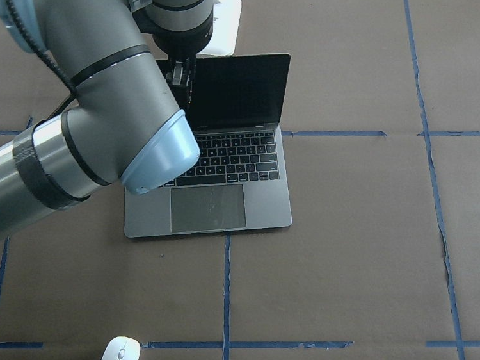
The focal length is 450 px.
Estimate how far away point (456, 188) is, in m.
0.86
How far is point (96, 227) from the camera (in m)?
0.83
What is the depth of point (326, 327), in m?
0.77
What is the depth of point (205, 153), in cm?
86.6
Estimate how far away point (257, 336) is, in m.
0.76
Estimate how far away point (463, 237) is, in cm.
82.6
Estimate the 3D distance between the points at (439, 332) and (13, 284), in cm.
74.3
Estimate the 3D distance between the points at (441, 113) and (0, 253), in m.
0.90
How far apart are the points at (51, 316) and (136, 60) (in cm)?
56.8
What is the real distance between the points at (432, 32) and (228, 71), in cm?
45.7
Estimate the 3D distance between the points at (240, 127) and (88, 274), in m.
0.40
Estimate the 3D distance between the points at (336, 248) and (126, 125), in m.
0.55
